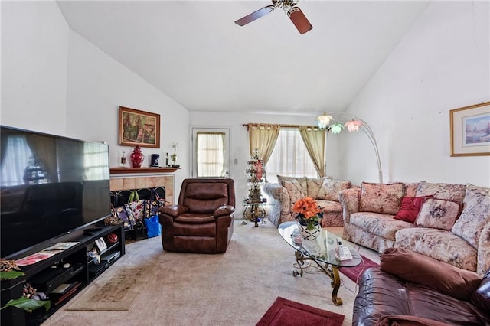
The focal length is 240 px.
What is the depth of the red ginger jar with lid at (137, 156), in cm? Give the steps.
Opposite edges: (136, 145), (136, 168)
Real size ≈ 38.3 cm
Size in pixels = 168 − 145 = 23 px
Depth = focal length × real size ÷ size in pixels = 240 × 38.3 ÷ 23 = 399.7 cm
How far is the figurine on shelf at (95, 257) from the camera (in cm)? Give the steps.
Opposite edges: (90, 249), (98, 264)
Real size ≈ 18.2 cm
Size in pixels = √((98 − 90)² + (264 − 249)²) = 17 px
Depth = focal length × real size ÷ size in pixels = 240 × 18.2 ÷ 17 = 256.9 cm
